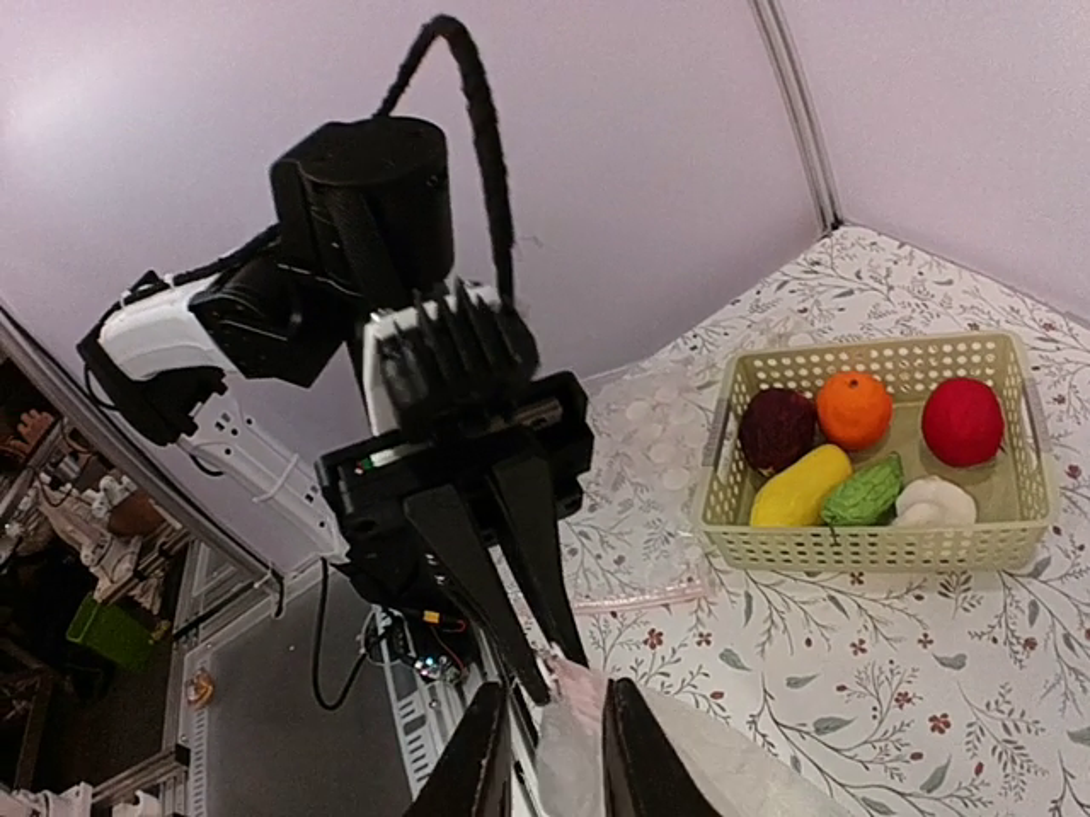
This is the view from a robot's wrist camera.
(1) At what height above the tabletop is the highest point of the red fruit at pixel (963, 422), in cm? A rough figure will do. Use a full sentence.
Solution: The top of the red fruit at pixel (963, 422) is 8 cm above the tabletop.
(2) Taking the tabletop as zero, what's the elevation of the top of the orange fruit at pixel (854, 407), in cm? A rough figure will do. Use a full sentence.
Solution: Measured up from the tabletop, the highest point of the orange fruit at pixel (854, 407) is at 7 cm.
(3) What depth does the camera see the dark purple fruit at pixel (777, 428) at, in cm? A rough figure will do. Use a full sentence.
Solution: From the lens, the dark purple fruit at pixel (777, 428) is about 50 cm away.
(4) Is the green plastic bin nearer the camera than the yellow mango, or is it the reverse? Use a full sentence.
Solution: Of the green plastic bin and the yellow mango, the one in front from the camera's view is the yellow mango.
